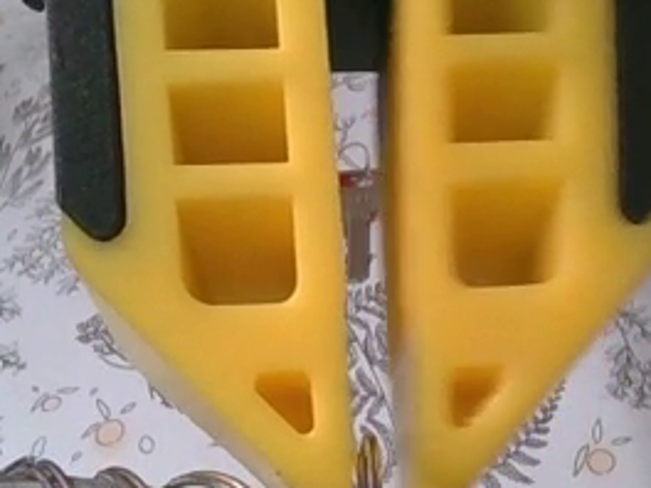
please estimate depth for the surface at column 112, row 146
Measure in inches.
~3.5 inches
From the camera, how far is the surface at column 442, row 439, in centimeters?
~8.8 centimeters
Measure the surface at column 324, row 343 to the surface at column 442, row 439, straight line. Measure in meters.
~0.014 meters
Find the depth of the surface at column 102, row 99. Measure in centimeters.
~9.0 centimeters
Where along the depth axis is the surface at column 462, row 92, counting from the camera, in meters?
~0.093 meters
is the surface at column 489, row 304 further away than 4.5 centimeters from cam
yes
